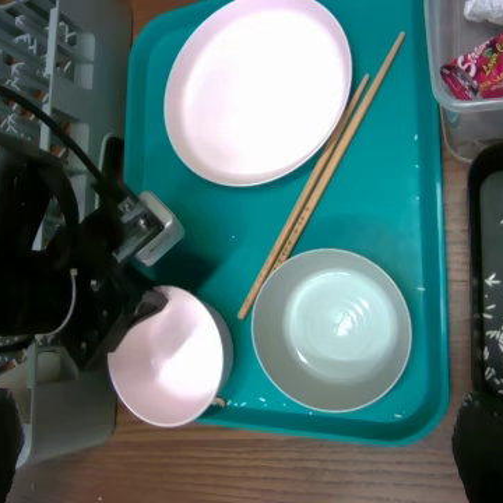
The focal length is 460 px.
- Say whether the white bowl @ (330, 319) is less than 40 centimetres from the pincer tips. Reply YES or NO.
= YES
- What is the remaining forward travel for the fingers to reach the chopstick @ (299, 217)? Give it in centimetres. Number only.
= 30.7
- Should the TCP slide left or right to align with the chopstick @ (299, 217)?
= right
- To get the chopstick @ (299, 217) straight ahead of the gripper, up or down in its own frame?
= down
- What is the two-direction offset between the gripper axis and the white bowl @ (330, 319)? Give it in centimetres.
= right: 7.8, down: 13.9
